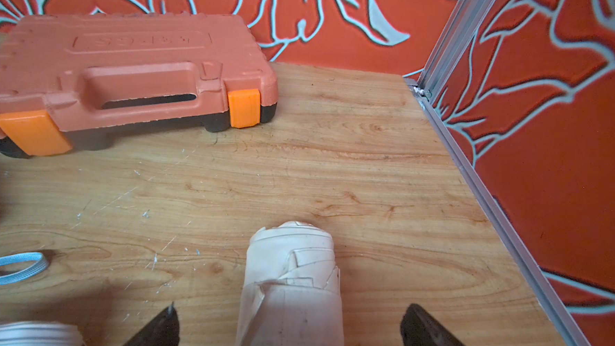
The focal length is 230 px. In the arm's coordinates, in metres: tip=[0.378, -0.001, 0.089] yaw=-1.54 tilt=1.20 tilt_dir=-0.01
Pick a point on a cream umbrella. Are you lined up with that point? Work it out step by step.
Cream umbrella: at (288, 270)
Where the gripper would land if it went straight down: (287, 334)
Gap right in the image ≈ -0.001 m
Gap up in the image ≈ 0.030 m
Image right, in the arm's axes = (cos(yaw), sin(yaw)) = (cos(-1.54), sin(-1.54)) = (0.031, -1.000)
Image up, in the arm's axes = (-sin(yaw), cos(yaw)) = (1.000, 0.031)
Move = gap right * image right + gap up * image up = -0.001 * (0.031, -1.000) + 0.030 * (1.000, 0.031) = (0.030, 0.002) m
New position = tip + move = (0.378, -0.001) + (0.030, 0.002) = (0.408, 0.001) m
Length of the move = sqrt(0.030^2 + 0.002^2) = 0.030 m
Lined up (within 0.02 m)? 0.030 >= 0.02, so no
